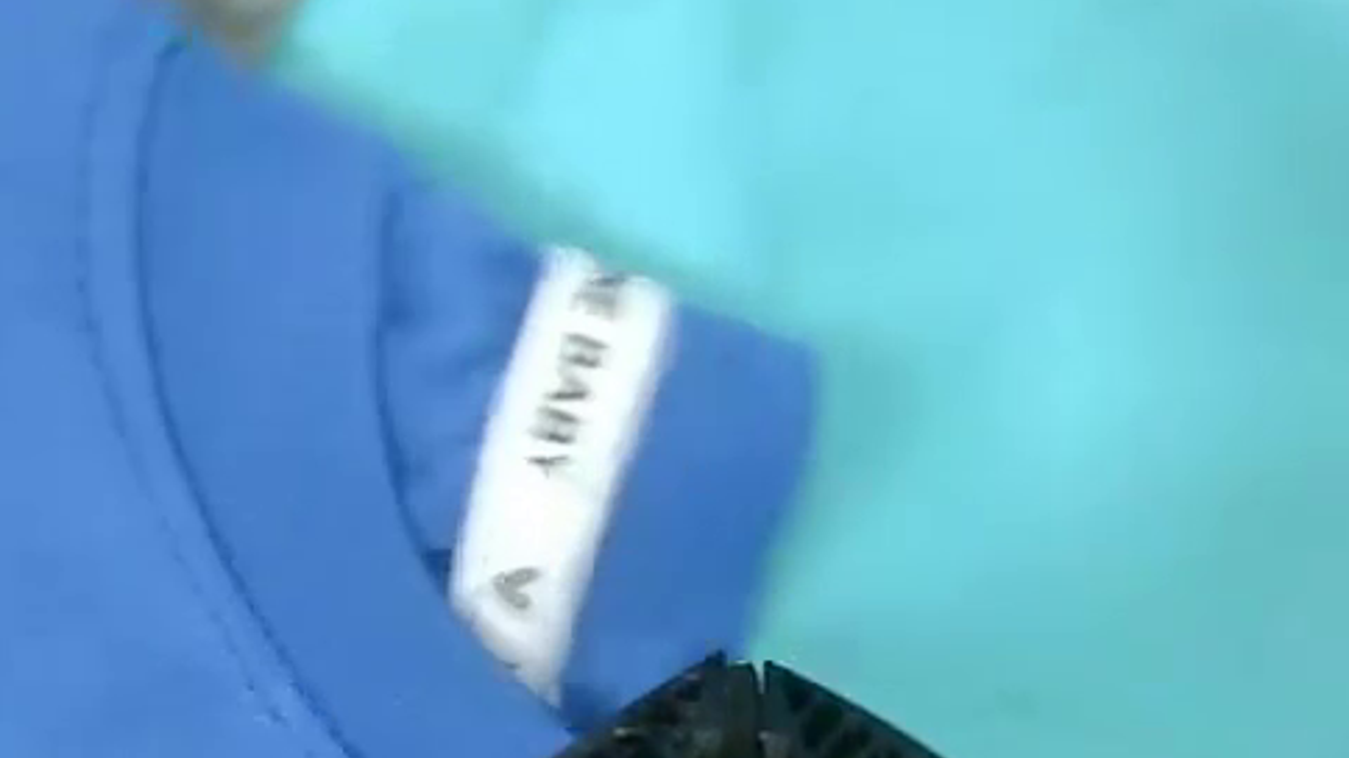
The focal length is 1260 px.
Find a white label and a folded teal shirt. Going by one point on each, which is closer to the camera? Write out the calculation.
White label: at (542, 480), depth ≈ 12.7 cm
Folded teal shirt: at (1138, 296), depth ≈ 15.1 cm
Comparison: 12.7 < 15.1
Closer: white label
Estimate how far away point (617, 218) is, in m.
0.137
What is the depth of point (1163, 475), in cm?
15.5
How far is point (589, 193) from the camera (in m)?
0.135
